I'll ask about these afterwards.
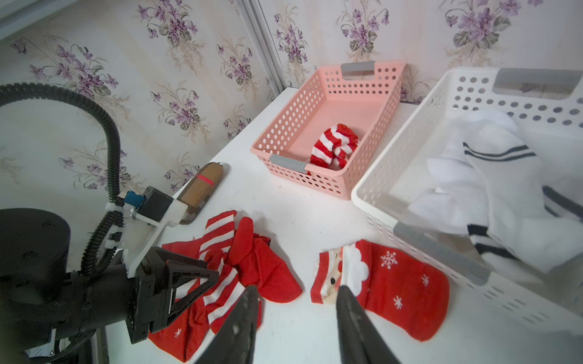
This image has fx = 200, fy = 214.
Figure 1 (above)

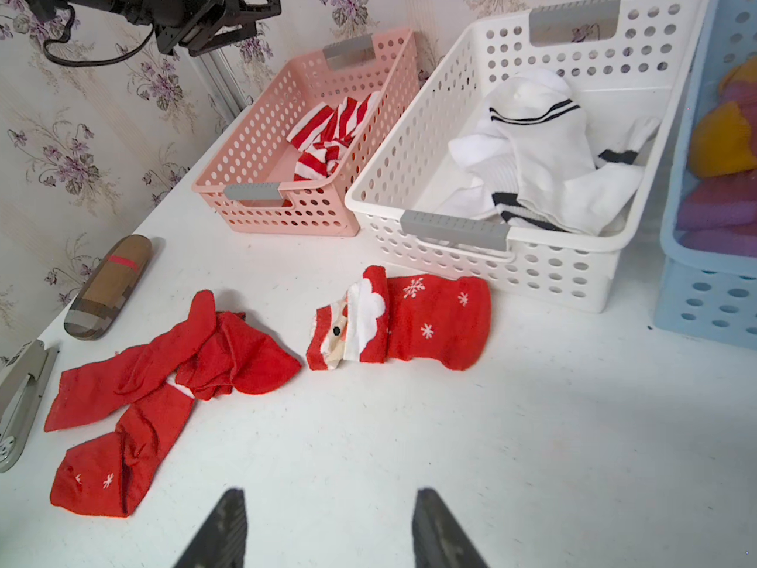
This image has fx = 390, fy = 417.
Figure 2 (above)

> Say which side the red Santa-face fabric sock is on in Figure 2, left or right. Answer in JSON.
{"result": "left"}
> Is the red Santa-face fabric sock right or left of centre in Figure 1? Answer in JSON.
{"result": "right"}
